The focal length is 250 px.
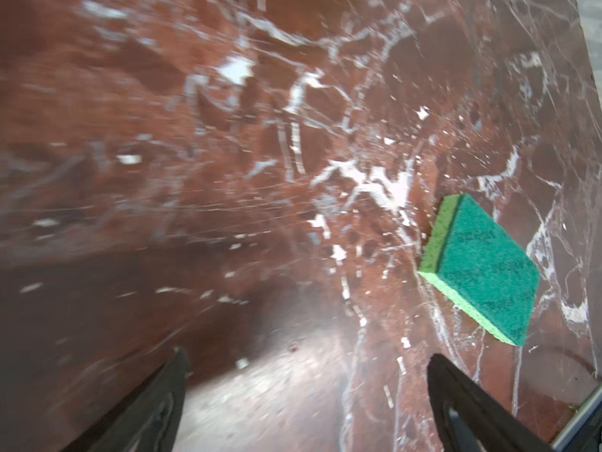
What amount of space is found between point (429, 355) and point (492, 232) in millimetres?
107

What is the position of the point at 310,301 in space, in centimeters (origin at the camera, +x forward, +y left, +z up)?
(15.8, -0.6, -4.4)

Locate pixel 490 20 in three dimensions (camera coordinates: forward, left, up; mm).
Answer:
(278, -213, 215)

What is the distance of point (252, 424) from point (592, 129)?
55.8cm

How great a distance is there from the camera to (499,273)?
20.4 cm

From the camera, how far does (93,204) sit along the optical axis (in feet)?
0.40

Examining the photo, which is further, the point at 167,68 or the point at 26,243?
the point at 167,68

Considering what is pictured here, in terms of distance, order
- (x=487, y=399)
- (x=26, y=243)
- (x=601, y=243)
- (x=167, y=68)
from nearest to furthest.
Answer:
(x=487, y=399), (x=26, y=243), (x=167, y=68), (x=601, y=243)

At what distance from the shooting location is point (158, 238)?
5.10 inches

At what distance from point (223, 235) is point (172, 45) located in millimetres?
102

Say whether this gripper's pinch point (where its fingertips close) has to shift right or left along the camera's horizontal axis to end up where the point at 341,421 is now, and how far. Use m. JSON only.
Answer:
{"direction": "right", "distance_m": 0.024}

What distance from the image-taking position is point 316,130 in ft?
0.57

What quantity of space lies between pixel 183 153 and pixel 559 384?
15.74 inches

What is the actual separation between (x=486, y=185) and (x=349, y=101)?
0.538ft

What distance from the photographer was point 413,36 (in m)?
0.22

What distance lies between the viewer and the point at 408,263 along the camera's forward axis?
0.637 ft

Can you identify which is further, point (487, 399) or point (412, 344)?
point (412, 344)

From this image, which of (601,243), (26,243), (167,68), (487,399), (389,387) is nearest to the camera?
(487,399)

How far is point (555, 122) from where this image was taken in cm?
31.7

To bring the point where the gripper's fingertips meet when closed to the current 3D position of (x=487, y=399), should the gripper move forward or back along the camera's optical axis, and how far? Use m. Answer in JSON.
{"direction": "back", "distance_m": 0.025}

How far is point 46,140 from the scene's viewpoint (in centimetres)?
11.6

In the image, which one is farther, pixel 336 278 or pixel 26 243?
pixel 336 278

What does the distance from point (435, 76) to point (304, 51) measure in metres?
0.13

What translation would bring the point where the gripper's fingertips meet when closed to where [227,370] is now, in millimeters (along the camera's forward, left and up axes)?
(41, 40, -21)

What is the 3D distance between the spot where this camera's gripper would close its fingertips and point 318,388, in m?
0.07

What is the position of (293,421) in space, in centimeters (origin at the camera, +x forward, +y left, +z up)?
(14.6, 0.4, -10.5)

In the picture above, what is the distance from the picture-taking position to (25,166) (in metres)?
0.11
